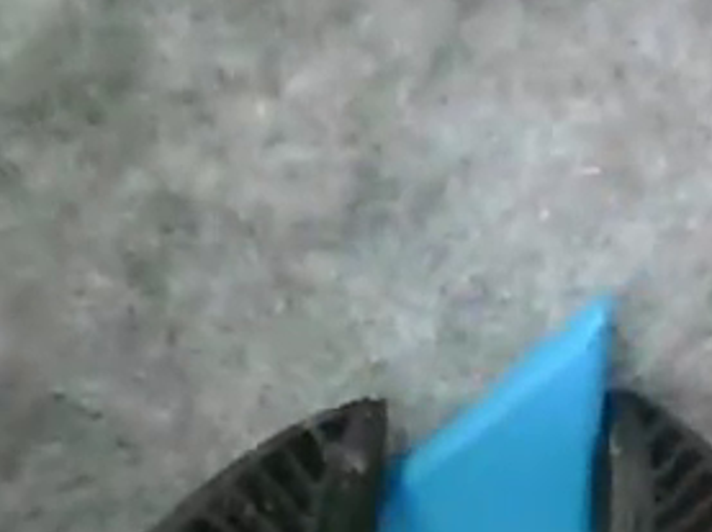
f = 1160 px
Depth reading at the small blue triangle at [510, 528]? about 4.8 in
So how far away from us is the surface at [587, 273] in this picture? about 4.9 in
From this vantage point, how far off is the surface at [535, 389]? about 4.7 in
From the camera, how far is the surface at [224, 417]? about 5.4 in
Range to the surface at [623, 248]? about 4.9 in
